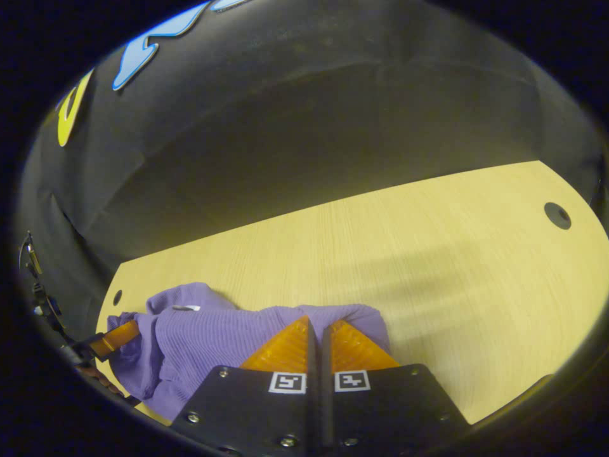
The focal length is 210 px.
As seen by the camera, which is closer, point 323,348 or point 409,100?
point 323,348

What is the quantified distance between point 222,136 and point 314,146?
12.6 centimetres

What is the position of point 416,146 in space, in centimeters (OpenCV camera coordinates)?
(15.8, -13.6, 23.9)

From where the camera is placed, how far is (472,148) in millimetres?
220

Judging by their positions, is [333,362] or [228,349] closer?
[333,362]

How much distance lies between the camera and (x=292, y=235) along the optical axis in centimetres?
27.8

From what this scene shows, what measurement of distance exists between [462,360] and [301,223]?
26.7 centimetres

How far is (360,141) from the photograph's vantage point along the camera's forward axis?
0.795ft

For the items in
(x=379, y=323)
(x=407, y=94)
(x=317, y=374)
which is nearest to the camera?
(x=317, y=374)

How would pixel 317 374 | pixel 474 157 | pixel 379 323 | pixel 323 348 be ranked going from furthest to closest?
pixel 474 157
pixel 379 323
pixel 323 348
pixel 317 374

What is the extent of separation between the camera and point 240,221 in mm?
340

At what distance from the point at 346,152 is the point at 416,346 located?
0.266 meters

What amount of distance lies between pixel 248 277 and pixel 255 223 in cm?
12.0

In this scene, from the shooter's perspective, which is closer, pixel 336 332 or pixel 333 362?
pixel 333 362

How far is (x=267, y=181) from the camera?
0.289m

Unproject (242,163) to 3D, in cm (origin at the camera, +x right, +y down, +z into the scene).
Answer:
(-9.0, -10.5, 26.7)

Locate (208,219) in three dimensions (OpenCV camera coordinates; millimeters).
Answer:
(-175, -20, 341)

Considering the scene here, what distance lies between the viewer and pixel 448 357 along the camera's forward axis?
0.096m

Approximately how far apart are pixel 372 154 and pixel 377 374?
0.279 metres

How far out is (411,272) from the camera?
0.171m

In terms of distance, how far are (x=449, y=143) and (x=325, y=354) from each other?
33.5 cm

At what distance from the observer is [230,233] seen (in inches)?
13.49

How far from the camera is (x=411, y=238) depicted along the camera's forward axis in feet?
0.655
